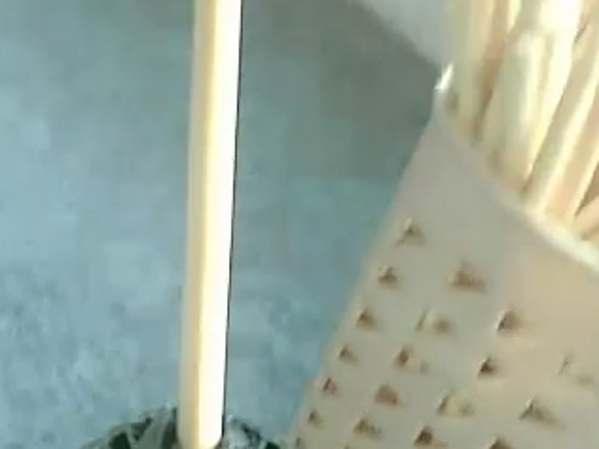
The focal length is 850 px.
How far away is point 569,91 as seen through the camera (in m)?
0.170

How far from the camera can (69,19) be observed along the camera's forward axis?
446 millimetres

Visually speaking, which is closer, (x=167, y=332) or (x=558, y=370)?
(x=558, y=370)

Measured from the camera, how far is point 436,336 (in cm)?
20.9

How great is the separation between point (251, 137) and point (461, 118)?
0.826 ft

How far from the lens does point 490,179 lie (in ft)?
0.588

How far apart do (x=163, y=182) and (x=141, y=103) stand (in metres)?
0.055

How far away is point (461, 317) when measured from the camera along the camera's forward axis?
7.94 inches

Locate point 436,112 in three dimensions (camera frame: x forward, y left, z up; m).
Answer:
(0.187, -0.029, 0.024)

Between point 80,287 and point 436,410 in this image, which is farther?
point 80,287

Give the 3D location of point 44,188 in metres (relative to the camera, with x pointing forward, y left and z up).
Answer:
(0.358, 0.108, 0.015)

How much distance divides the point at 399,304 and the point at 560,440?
4.9 cm

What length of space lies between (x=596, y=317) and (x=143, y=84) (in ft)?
0.988

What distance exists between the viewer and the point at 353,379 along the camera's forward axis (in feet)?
0.774

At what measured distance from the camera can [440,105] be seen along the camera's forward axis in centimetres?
18.5

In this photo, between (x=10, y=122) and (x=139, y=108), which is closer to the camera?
(x=10, y=122)

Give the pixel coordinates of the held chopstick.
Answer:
(220, 99)

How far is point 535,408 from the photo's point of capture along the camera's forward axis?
198mm
